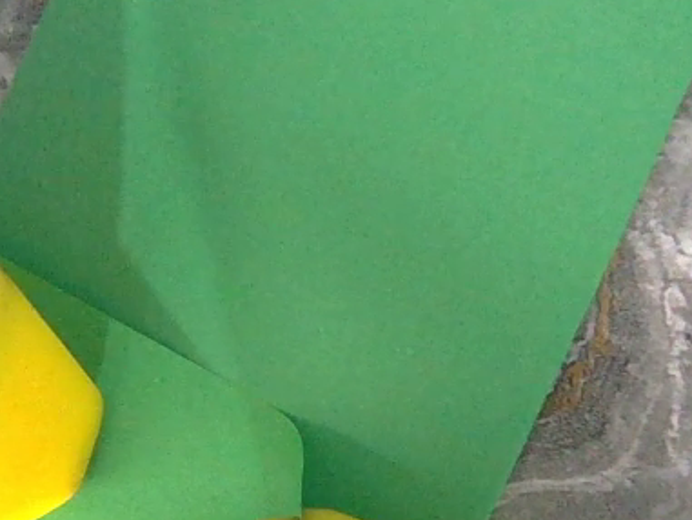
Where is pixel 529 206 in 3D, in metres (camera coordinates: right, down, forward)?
(0.024, -0.007, 0.096)

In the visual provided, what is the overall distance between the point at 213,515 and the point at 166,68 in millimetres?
68

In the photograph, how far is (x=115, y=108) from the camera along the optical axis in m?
0.11

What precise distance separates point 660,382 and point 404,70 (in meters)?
0.05

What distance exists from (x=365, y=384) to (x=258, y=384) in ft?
0.05

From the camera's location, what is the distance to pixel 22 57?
0.390ft

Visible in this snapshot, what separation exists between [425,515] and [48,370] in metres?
0.05

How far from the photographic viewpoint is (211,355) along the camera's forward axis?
10.2 centimetres

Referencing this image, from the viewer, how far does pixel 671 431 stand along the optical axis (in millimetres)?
89

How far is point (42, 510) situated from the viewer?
0.284 ft

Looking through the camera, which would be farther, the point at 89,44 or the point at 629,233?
the point at 89,44

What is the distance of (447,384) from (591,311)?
0.02 m

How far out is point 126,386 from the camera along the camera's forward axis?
0.10m

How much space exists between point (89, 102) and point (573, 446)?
8.8cm

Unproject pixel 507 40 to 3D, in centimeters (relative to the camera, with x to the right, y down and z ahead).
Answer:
(2.2, -3.0, 9.9)

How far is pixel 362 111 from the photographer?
4.02 inches

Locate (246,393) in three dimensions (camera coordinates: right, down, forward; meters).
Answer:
(-0.014, 0.019, 0.100)

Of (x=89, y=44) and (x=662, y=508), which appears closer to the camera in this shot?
(x=662, y=508)

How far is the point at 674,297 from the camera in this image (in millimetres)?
91

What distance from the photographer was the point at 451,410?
94 millimetres
